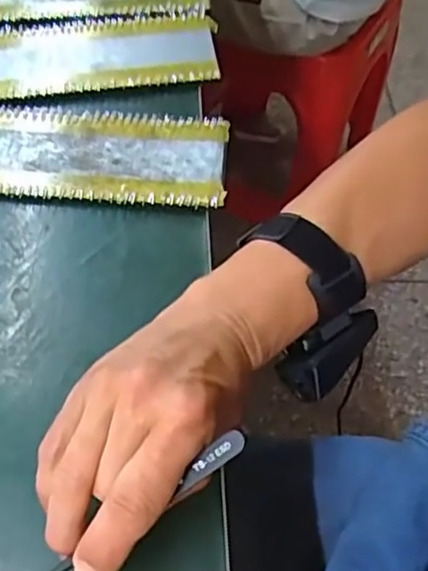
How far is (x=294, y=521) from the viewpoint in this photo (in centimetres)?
54.6

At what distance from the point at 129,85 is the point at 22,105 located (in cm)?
8.3

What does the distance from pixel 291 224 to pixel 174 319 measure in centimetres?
8.8

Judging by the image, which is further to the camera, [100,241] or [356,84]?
[356,84]

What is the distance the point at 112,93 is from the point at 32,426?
0.889 feet

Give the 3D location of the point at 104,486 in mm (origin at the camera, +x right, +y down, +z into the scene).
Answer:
(-48, 89, 258)

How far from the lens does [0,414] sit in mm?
335

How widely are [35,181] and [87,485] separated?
24.0 cm

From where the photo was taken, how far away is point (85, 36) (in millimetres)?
510

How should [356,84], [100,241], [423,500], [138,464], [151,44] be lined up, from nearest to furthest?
[138,464] < [100,241] < [423,500] < [151,44] < [356,84]

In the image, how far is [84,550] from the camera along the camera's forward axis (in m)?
0.257

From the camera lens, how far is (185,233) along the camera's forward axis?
41.3cm

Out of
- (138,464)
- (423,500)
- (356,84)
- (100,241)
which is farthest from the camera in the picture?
(356,84)

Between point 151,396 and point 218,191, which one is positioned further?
point 218,191

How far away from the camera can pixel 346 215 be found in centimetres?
35.4

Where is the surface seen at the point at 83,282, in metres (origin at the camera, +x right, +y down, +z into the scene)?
(-0.085, -0.001, 0.391)

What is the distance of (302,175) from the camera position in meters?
1.344

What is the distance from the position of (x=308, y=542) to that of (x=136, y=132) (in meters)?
0.381

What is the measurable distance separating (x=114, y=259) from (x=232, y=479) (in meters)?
0.259

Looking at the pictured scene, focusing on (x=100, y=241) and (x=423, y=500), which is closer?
(x=100, y=241)

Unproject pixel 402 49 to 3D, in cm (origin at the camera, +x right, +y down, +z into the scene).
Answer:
(48.1, -60.7, 172.0)

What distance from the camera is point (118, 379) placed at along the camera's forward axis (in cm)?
27.6

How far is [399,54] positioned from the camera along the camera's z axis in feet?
5.628
